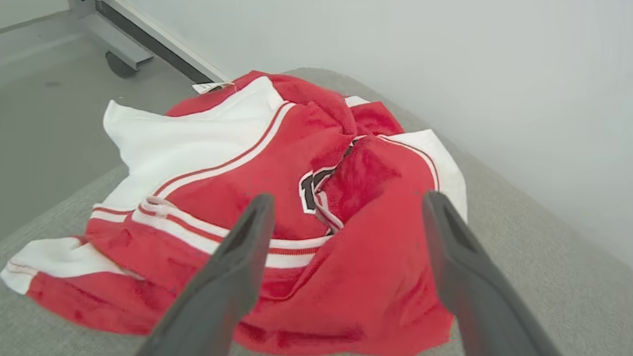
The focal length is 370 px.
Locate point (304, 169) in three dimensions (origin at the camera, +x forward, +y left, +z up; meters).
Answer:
(0.230, 0.007, 0.005)

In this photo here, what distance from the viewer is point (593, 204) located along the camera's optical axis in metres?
0.52

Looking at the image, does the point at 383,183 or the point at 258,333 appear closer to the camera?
the point at 258,333

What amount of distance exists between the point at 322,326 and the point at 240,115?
179 mm

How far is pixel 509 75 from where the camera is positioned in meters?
0.50

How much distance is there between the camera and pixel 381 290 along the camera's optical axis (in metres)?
0.19

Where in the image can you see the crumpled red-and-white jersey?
(284, 154)

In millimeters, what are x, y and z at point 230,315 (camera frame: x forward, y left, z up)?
(77, 18, -29)

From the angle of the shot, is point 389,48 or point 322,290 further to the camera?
point 389,48

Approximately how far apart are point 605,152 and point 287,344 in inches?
20.89

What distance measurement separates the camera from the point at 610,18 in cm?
41.3

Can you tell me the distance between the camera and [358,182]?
23.9 centimetres

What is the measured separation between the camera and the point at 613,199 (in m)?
0.51

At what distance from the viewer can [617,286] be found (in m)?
0.38

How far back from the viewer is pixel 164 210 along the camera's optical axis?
22.2 cm

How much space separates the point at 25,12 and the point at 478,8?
31.65 inches

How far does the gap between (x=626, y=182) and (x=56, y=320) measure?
66.6 centimetres

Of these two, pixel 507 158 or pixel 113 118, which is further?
pixel 507 158
